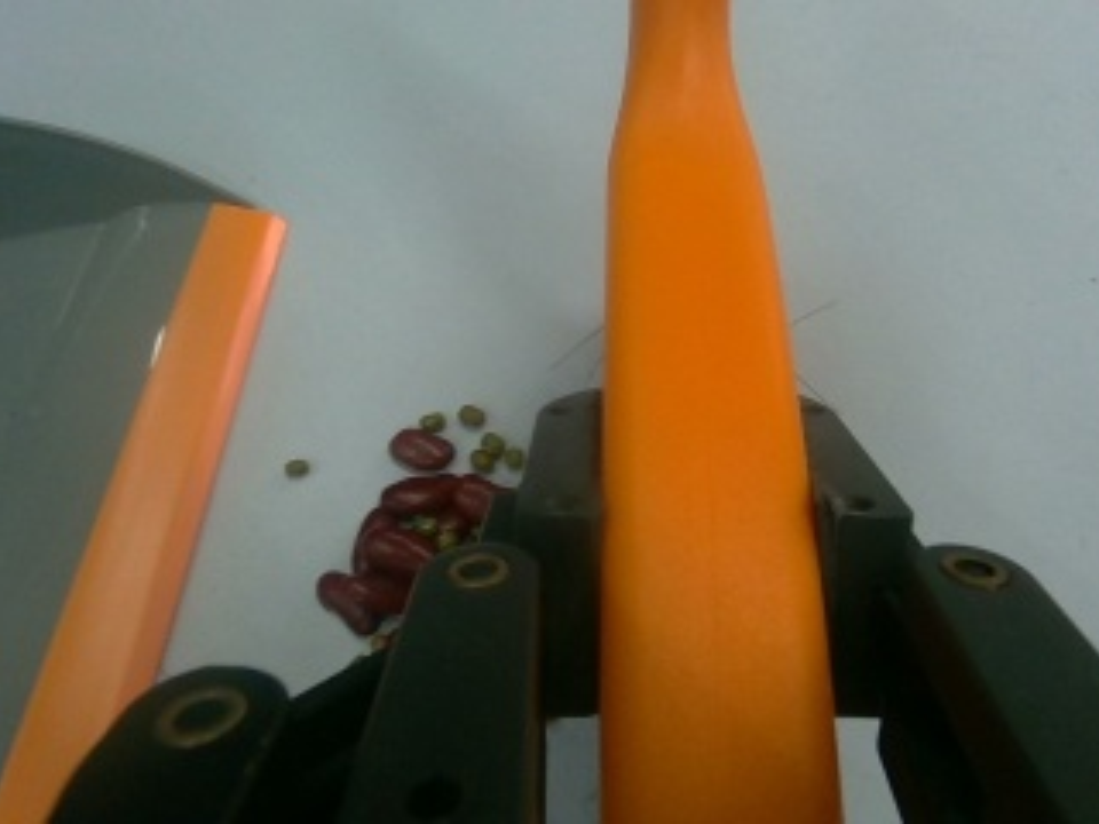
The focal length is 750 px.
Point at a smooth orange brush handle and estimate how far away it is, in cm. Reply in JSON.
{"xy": [719, 750], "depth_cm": 6.7}
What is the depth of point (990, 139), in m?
0.198
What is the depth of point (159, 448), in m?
0.151
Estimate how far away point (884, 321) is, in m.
0.171
